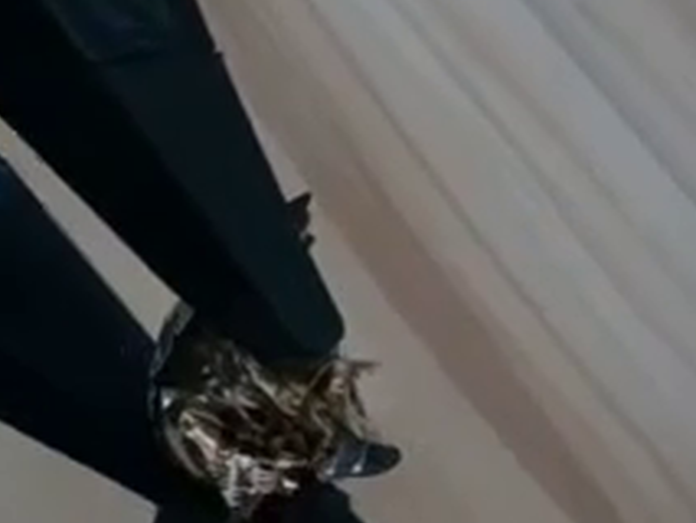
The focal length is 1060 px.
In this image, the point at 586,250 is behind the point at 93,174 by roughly 35.2 centimeters.
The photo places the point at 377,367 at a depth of 40.2 centimeters.
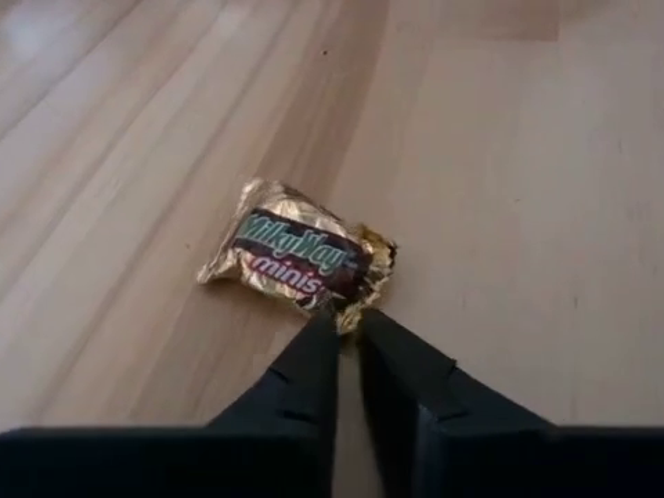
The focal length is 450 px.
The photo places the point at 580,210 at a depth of 12.6 centimeters.
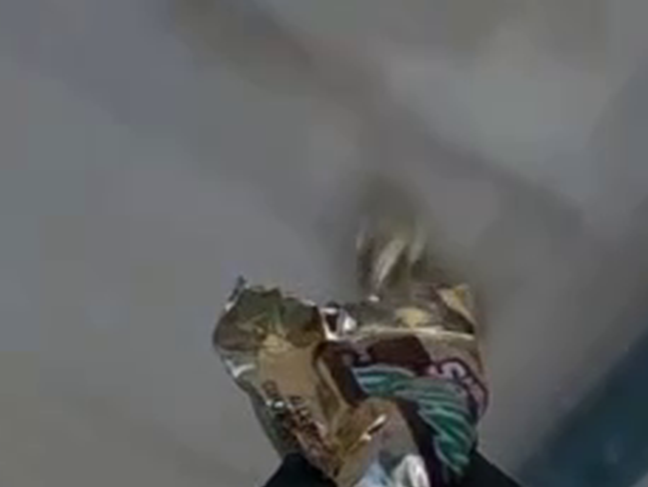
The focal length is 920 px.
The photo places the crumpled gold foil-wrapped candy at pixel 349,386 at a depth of 10.2 centimeters.
